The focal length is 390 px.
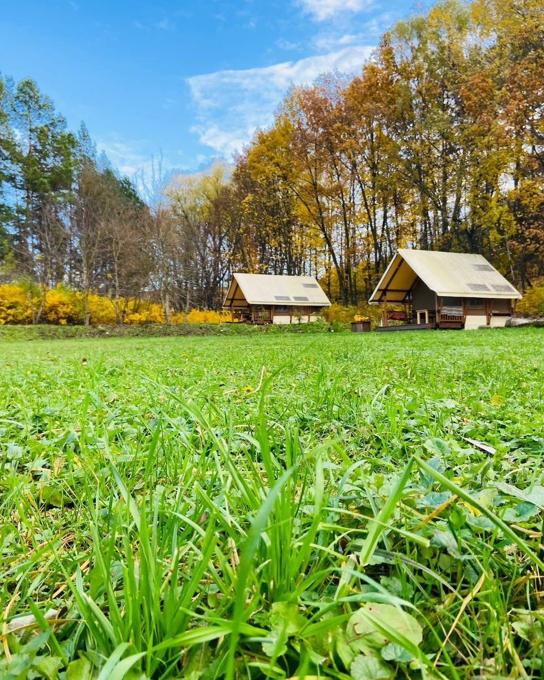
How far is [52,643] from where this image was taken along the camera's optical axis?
2.18 ft

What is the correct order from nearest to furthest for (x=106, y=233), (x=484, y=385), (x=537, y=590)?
(x=537, y=590) < (x=484, y=385) < (x=106, y=233)

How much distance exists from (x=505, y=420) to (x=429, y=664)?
5.86ft

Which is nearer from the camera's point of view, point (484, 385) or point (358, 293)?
point (484, 385)

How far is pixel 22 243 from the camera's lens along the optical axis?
34.2 metres

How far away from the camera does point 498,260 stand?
31.2 m

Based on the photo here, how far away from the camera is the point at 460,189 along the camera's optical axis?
88.2 ft

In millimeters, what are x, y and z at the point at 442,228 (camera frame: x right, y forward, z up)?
(13648, 31375, 8970)

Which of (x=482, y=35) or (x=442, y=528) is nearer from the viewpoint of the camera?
(x=442, y=528)

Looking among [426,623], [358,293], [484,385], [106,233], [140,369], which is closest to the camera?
[426,623]

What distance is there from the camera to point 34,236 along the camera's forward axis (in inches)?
1323

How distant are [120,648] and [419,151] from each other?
3203cm

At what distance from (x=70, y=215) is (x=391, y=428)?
3677 cm

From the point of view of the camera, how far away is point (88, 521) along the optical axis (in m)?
1.12

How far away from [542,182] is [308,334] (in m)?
15.9

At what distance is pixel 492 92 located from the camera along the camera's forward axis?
24484 mm

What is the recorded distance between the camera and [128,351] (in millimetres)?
9352

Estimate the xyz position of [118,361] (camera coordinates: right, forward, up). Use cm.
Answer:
(-250, 636, -35)

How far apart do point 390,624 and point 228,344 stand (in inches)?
425

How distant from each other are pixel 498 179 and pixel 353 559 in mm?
32434

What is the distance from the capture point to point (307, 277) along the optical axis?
107 ft

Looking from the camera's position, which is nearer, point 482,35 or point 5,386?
point 5,386

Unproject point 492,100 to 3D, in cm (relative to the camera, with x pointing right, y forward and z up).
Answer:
(1389, 2470, 1511)
